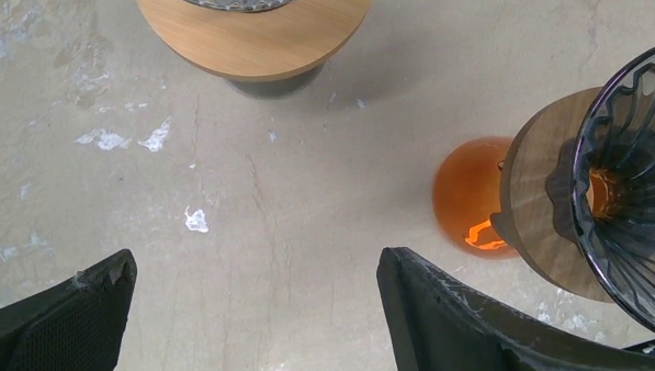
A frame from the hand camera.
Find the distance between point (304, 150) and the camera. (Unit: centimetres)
About 35.6 cm
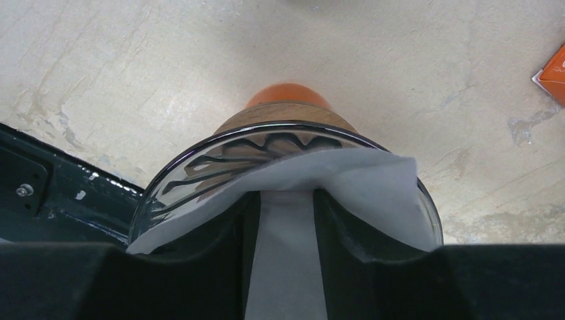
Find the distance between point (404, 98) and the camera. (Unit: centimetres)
About 27.4 cm
